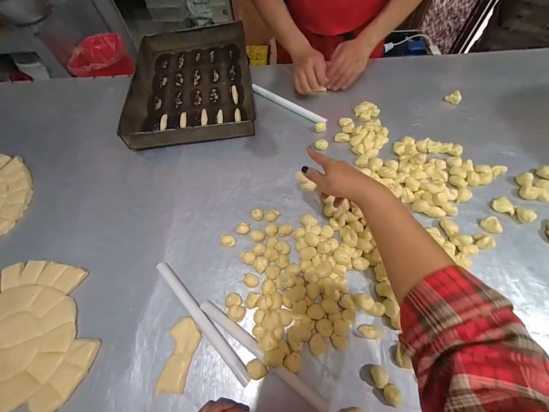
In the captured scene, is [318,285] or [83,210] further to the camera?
[83,210]

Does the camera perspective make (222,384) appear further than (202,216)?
No

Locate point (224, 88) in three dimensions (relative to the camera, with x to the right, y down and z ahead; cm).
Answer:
(-16.5, -38.9, 79.2)

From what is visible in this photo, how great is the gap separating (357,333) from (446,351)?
203 millimetres

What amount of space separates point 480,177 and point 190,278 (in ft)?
2.285

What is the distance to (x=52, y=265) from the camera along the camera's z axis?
0.512 m

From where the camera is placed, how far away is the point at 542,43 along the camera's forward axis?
1.352 meters

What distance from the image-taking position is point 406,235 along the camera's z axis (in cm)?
29.8

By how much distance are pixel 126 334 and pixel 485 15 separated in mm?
2716

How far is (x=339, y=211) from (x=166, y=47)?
0.910 meters

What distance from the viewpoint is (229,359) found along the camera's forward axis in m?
0.426

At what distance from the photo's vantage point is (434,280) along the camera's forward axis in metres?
0.270

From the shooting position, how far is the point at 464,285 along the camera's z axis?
0.257 meters

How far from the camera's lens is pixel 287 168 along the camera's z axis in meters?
0.626

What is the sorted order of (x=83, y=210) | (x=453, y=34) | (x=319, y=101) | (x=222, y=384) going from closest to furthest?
1. (x=222, y=384)
2. (x=83, y=210)
3. (x=319, y=101)
4. (x=453, y=34)

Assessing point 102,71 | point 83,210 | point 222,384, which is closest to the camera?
point 222,384

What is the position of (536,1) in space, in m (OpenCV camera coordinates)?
(1.369, -1.067, 1.244)

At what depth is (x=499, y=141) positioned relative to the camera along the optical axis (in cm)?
63.8

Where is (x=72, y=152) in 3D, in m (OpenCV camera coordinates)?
(-0.616, -0.162, 0.725)

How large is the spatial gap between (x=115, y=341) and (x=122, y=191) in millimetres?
367

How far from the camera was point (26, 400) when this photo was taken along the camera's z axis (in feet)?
1.368

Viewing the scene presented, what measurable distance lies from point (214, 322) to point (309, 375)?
193mm

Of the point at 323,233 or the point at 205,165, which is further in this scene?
the point at 205,165
